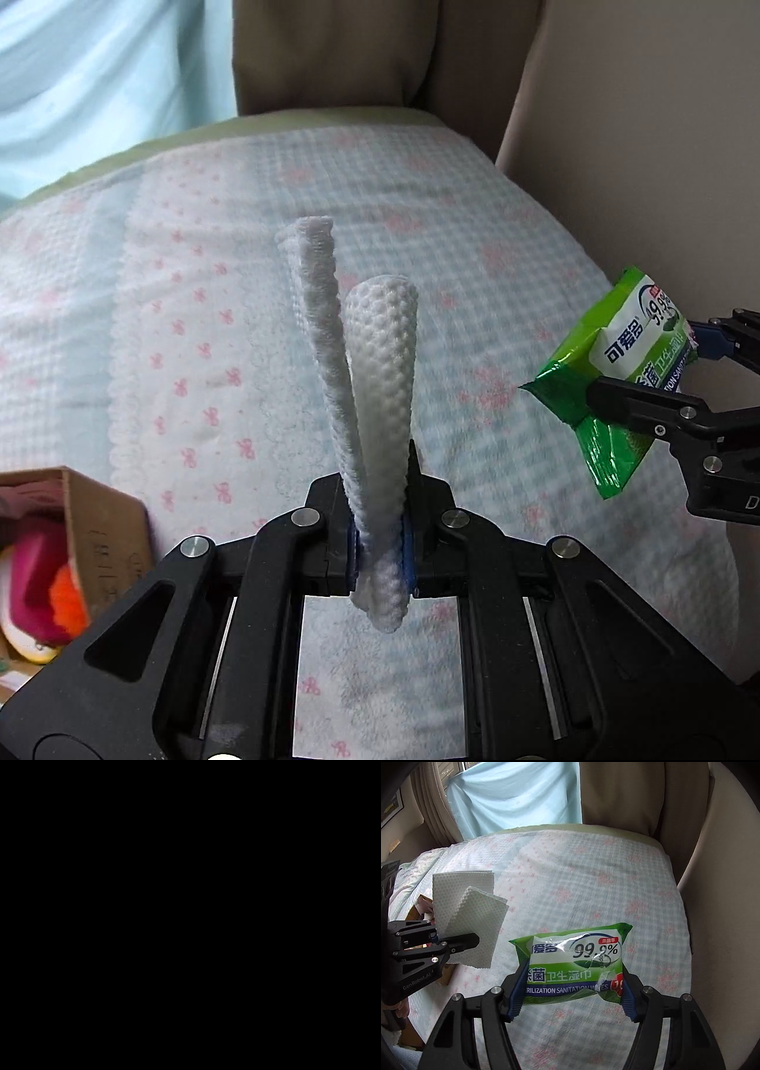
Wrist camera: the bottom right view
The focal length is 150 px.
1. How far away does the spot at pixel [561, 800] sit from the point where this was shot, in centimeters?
65.6 centimeters.
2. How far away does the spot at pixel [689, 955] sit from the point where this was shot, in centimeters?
21.1 centimeters.
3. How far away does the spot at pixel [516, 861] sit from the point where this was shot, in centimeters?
44.6 centimeters.
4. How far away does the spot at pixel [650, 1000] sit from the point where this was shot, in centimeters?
6.3 centimeters.
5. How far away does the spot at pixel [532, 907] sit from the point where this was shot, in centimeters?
32.9 centimeters.
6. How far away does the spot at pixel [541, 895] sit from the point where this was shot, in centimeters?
34.6 centimeters.
